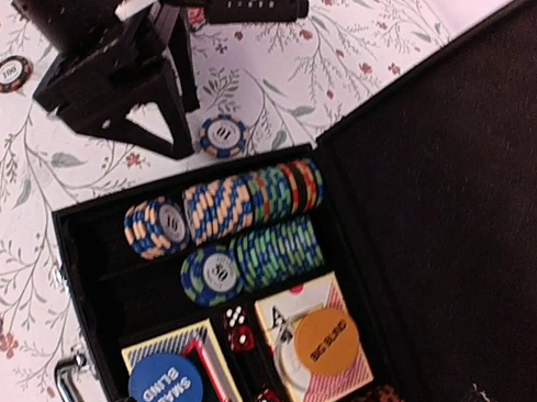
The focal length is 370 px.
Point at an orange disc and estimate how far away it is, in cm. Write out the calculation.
Position in the image: (327, 336)
Endpoints: (327, 309), (327, 375)
Size in the image = 375 − 309 = 66 px
Physical size ≈ 4.6 cm
Distance = focal length × physical size / size in the image = 370 × 4.6 / 66 = 25.8 cm
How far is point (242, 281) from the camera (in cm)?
24.7
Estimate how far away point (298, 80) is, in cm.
34.6
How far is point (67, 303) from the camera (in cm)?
23.6
